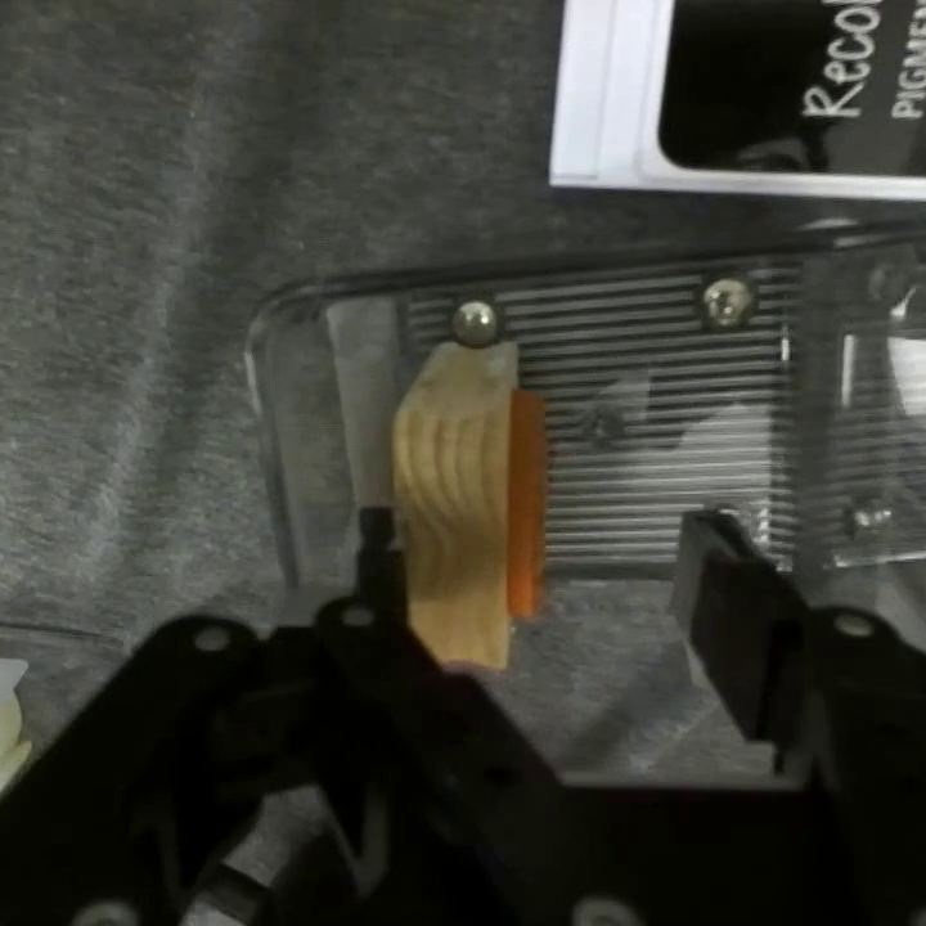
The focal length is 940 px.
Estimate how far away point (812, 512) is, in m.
0.214
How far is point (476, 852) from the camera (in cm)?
7.7
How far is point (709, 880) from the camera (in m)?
0.083
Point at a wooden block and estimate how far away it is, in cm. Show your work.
Pixel: (452, 426)
Opposite edges: (395, 502), (508, 506)
Span in pixels = sqrt((508 - 395)^2 + (506 - 502)^2) = 113 px
Real span: about 2.0 cm
Depth = focal length * real span / span in pixels = 940 * 2.0 / 113 = 16.6 cm
